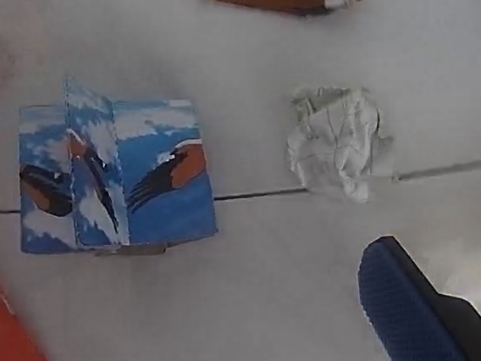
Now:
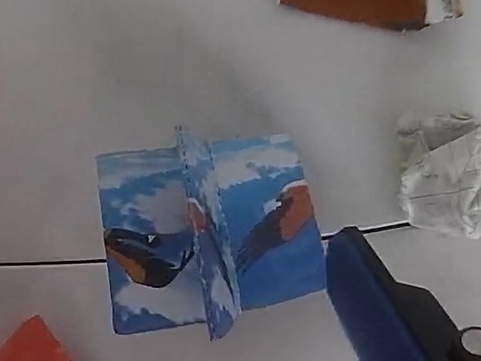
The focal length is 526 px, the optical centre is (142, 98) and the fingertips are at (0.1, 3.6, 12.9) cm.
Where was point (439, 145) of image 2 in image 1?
[320, 108]
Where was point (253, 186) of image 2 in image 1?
[149, 140]
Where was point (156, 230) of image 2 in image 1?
[61, 169]
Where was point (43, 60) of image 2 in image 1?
[0, 44]
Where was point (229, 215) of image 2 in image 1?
[125, 161]
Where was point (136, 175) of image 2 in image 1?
[48, 124]
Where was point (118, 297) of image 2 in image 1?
[25, 221]
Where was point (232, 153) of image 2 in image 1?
[132, 111]
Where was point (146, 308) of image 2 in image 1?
[48, 232]
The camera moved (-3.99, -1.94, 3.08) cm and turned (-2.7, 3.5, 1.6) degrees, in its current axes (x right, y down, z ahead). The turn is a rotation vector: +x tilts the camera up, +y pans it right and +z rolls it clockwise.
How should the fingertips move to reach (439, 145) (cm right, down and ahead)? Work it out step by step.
Match in image 1: (320, 108)
Lens distortion: too large to triangulate
Depth by eye ≈ 13.6 cm
Right of the camera ≈ 8.7 cm
Down from the camera ≈ 1.4 cm
Offset = (right, down, depth) - fingertips = (8.7, 1.4, 13.6) - (0.1, 3.6, 12.9) = (8.6, -2.2, 0.7) cm
If I closed now, would that point be between the fingertips? no
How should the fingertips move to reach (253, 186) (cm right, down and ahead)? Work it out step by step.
Match in image 1: (149, 140)
Lens distortion: small
Without the rotation = (149, 140) rotated by (2.7, -3.5, -1.6) degrees = (118, 115)
Parallax in x = 118 - 253 = -135 px
Pixels from centre = 118 - 142 = -24 px
Depth = (focal length · move right - pixels from centre · move ahead) / parallax = (526 · (-3.99) - (-24) · 3.08) / (-135) = (-2098.74 - (-73.92)) / (-135) = -2024.82 / (-135) = 15.0 cm
Right of the camera ≈ 3.3 cm
Down from the camera ≈ 2.6 cm
Offset = (right, down, depth) - fingertips = (3.3, 2.6, 15.0) - (0.1, 3.6, 12.9) = (3.2, -1.0, 2.1) cm
If I closed now, would that point be between the fingertips? no
